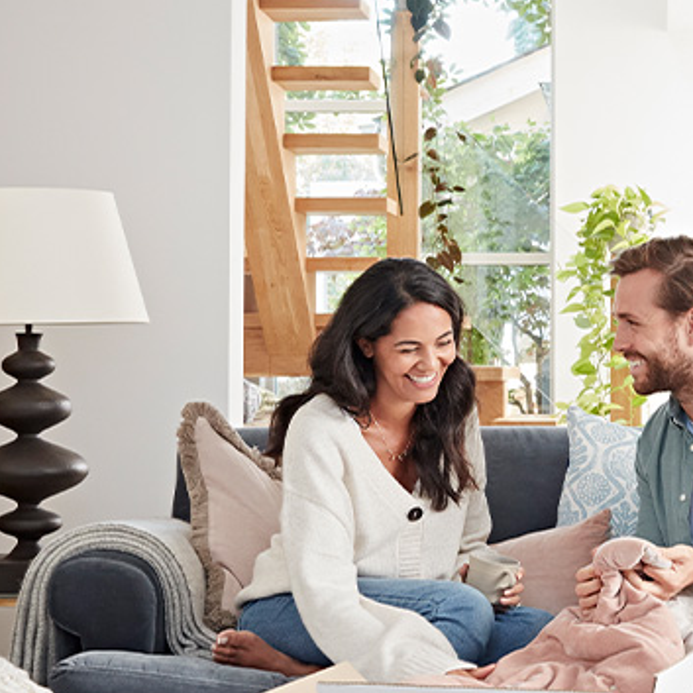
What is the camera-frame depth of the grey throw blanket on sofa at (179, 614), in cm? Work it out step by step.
Edges: (14, 611), (204, 579)
Real span across the line of sight ≈ 33.7 cm
Span in pixels = √((204 - 14)² + (611 - 579)²) = 193 px
Focal length ≈ 1580 px
Distance from the camera = focal length · real span / span in pixels = 1580 · 33.7 / 193 = 275.9 cm
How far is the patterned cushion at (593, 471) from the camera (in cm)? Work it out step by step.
Edges: (577, 405), (566, 526)
Real span across the line of sight ≈ 23.5 cm
Span in pixels = √((577 - 566)² + (526 - 405)²) = 121 px
Distance from the camera = focal length · real span / span in pixels = 1580 · 23.5 / 121 = 306.9 cm
